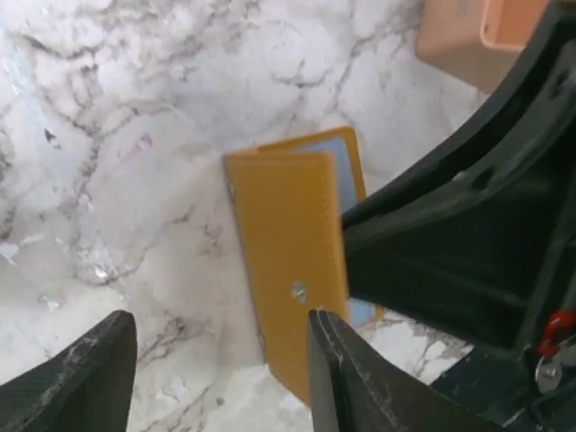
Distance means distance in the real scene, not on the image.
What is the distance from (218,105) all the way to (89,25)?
0.06 meters

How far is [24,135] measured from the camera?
0.22 metres

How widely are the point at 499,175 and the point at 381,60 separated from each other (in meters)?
0.16

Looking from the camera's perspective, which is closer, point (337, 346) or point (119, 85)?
point (337, 346)

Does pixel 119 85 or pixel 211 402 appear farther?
pixel 211 402

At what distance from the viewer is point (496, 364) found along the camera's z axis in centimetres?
39.0

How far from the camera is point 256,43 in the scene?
0.28 metres

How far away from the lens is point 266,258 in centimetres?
25.4

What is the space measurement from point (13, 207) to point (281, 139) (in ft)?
0.41

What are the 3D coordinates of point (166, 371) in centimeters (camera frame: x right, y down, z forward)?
(-5.4, 6.9, 25.9)

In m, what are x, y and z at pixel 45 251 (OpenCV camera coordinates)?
(-0.095, 0.014, 0.227)

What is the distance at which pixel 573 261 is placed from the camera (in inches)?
6.99

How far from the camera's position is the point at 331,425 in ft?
0.35

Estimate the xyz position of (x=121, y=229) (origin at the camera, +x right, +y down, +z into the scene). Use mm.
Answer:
(-69, 6, 244)

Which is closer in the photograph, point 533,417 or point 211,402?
point 211,402

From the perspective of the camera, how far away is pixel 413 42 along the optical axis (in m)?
0.33

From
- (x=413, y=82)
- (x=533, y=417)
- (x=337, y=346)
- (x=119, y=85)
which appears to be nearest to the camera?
(x=337, y=346)

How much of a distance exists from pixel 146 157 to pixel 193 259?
4.9 centimetres

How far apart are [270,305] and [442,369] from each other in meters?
0.15

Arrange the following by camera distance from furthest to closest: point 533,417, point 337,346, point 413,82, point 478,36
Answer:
point 533,417
point 413,82
point 478,36
point 337,346

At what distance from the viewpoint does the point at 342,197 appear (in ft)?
1.00

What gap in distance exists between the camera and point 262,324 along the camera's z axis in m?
0.28

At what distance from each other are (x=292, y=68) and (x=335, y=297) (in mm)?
126
